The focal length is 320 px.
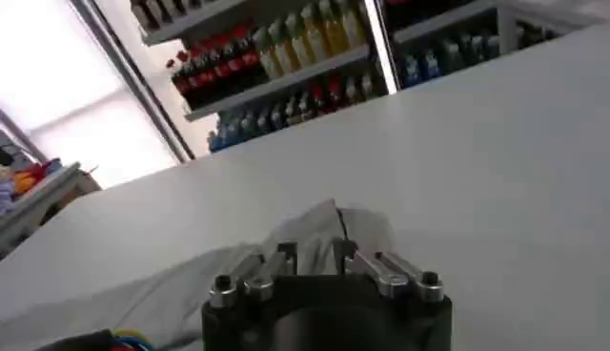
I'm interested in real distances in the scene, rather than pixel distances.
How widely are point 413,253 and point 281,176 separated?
0.26 metres

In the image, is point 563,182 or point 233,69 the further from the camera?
point 233,69

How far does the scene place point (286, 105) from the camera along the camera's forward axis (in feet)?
5.07

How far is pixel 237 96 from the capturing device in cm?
137.9

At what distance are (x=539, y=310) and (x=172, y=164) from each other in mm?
2624

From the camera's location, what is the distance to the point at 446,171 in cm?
34.8

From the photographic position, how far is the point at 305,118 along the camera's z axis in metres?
1.41

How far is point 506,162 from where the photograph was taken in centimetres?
32.3

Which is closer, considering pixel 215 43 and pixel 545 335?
pixel 545 335

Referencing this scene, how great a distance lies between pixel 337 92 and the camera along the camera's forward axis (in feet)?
4.37

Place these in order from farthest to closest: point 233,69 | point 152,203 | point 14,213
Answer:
point 233,69 > point 14,213 > point 152,203

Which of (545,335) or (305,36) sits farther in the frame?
(305,36)

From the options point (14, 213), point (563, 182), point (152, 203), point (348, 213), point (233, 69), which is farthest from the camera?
point (233, 69)

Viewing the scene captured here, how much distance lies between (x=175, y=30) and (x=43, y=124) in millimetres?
1964

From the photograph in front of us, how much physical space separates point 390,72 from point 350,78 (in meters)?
0.28

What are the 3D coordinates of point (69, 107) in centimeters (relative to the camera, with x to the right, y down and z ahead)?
(-180.8, -56.0, 235.7)

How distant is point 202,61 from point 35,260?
101.7 cm

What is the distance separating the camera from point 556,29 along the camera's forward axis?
0.67m

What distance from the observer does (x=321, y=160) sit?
1.553 ft

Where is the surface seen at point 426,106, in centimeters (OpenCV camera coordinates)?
(18.1, -11.5, 48.2)

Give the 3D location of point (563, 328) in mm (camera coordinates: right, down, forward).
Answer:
(156, 90, 191)

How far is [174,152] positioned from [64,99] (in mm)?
905

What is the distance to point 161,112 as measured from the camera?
4.598 feet
